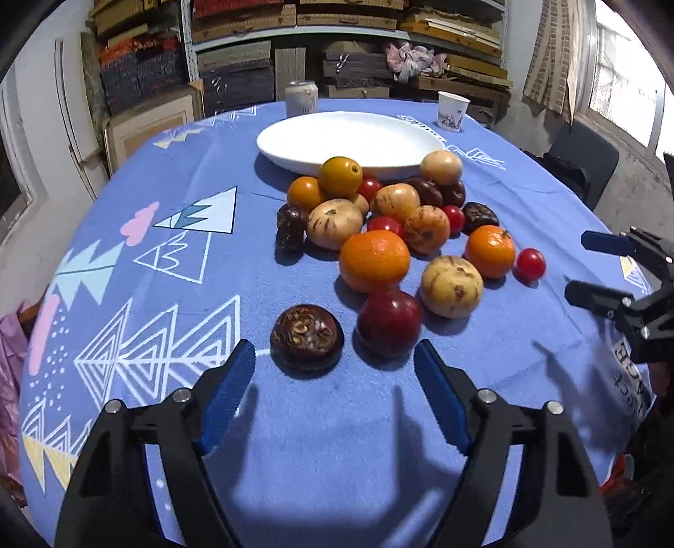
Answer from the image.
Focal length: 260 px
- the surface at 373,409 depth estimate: 0.132 m
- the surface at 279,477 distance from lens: 0.105 m
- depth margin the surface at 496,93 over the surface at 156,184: 0.790 m
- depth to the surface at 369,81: 1.141 m
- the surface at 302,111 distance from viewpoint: 0.427 m
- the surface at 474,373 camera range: 0.143 m
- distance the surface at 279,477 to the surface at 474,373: 0.134 m
